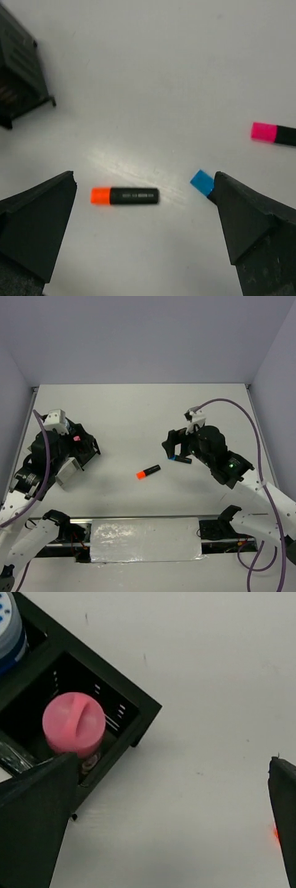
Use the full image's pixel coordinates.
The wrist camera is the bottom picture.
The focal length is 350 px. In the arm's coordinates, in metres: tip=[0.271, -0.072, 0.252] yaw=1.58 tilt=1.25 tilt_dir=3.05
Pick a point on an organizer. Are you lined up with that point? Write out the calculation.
Organizer: at (133, 696)
Spot straight below the gripper: (110, 815)
Offset right in the image: about -0.002 m
Offset up in the image: about 0.078 m
Image right, in the arm's axes = (cos(yaw), sin(yaw)) = (cos(1.58), sin(1.58)) = (-0.009, 1.000)
Image up, in the arm's axes = (-sin(yaw), cos(yaw)) = (-1.000, -0.009)
Move = offset right * image right + offset up * image up = -0.002 * (-0.009, 1.000) + 0.078 * (-1.000, -0.009) = (-0.078, -0.003) m
Target = tip + move = (0.271, -0.072) + (-0.078, -0.003) = (0.193, -0.075) m
Distance to move = sqrt((-0.078)^2 + (-0.003)^2) = 0.078 m
Lined up (within 0.02 m)? 0.078 >= 0.02, so no
